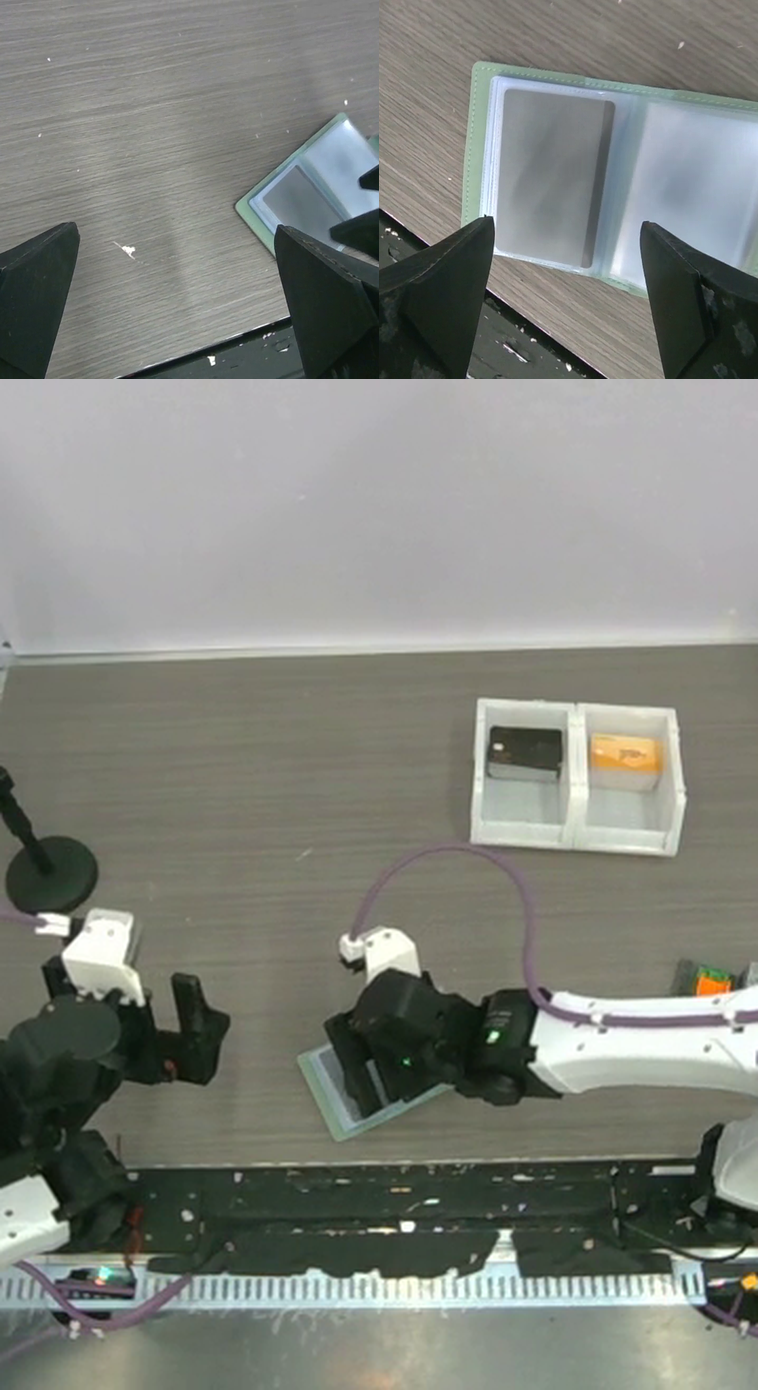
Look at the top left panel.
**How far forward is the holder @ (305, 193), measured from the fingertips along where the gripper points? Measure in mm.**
~123 millimeters

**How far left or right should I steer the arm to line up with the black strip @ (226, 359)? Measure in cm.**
4.3 centimeters right

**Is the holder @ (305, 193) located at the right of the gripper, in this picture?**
yes

